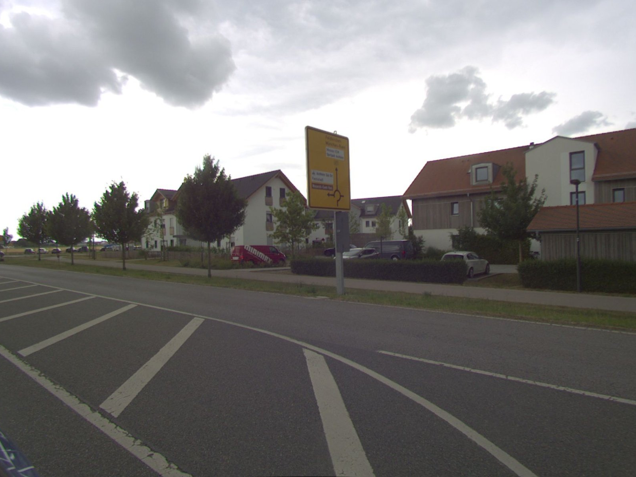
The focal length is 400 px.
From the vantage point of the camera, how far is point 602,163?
2927cm

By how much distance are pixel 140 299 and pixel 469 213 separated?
29575mm

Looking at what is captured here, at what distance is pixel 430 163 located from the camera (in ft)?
138

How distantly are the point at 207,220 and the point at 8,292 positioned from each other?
389 inches

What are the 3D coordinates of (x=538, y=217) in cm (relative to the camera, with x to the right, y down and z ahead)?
(1059, -100, 1939)

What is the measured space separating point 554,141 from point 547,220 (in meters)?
15.0

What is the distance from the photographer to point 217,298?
37.3ft

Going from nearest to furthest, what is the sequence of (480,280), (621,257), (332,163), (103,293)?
1. (103,293)
2. (332,163)
3. (621,257)
4. (480,280)

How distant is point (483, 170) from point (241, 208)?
71.4 feet

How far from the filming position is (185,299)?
11.2 metres

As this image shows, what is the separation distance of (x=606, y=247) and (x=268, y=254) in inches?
953

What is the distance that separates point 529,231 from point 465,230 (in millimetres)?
14346

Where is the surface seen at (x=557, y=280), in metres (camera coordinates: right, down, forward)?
(9.68, 1.65, 16.33)

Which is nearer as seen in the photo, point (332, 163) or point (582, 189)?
point (332, 163)

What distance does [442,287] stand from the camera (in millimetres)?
17985

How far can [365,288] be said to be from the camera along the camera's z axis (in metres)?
18.4

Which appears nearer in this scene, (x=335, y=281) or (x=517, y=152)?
(x=335, y=281)

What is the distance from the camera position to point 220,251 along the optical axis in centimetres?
3970

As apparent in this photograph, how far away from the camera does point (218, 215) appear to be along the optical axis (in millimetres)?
21949

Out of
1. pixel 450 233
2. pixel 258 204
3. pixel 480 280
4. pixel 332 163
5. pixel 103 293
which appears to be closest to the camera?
pixel 103 293

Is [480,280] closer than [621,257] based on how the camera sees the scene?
No

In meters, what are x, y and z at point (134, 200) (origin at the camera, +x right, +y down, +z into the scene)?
(-14.65, -2.90, 31.27)

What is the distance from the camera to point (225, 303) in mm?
10431
